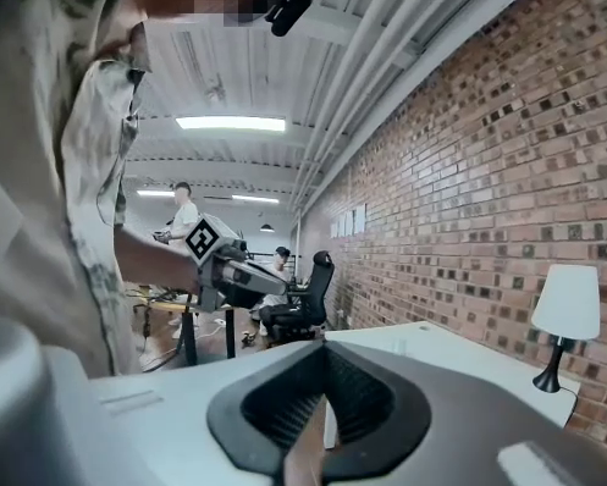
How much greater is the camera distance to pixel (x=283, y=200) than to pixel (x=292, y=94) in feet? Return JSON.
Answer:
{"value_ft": 9.8}
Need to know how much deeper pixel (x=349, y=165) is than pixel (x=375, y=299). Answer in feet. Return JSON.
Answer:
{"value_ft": 2.8}
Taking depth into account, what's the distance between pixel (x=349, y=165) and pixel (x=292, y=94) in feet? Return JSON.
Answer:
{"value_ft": 3.8}
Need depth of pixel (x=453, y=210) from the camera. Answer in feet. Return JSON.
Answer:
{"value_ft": 2.4}
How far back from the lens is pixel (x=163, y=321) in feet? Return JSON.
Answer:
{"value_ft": 7.1}
